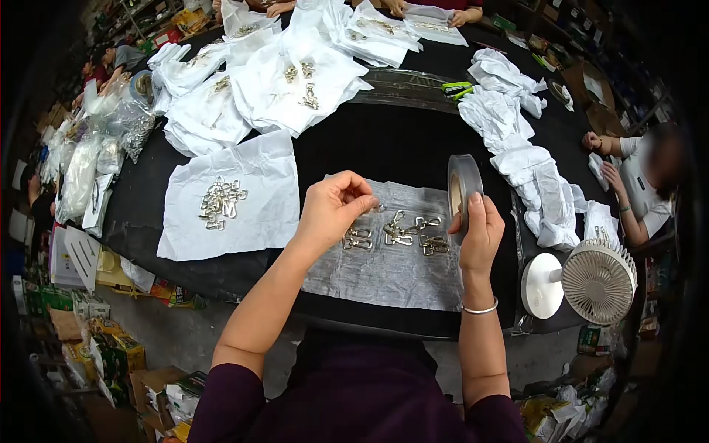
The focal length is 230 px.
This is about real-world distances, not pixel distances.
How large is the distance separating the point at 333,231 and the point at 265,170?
0.750 feet

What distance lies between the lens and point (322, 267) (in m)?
0.365

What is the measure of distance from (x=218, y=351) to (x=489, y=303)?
398 millimetres

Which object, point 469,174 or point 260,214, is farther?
point 260,214

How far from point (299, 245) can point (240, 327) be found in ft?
0.470

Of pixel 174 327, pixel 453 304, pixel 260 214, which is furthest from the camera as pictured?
pixel 174 327

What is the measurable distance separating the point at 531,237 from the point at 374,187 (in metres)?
0.361

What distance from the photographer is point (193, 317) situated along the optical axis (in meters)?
0.998

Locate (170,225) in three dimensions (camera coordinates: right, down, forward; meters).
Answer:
(-0.398, 0.011, 0.391)

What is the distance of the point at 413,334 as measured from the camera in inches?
13.46

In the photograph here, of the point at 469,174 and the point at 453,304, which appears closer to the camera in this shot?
the point at 469,174

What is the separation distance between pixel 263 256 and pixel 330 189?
0.184 m

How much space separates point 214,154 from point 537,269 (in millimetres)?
728

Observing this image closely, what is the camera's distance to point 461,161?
0.280 meters

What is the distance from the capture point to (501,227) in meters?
0.251

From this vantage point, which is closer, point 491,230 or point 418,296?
point 491,230

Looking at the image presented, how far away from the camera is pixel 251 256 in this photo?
0.367 m

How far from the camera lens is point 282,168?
1.365ft

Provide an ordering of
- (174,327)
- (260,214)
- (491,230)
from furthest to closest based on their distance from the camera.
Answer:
(174,327), (260,214), (491,230)

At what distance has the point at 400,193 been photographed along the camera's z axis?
0.398 meters

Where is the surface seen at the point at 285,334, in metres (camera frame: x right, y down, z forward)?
(-0.313, 0.570, 1.000)

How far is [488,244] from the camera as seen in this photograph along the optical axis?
0.803 feet

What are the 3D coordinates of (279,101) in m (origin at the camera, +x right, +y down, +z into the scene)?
(-0.157, -0.270, 0.447)
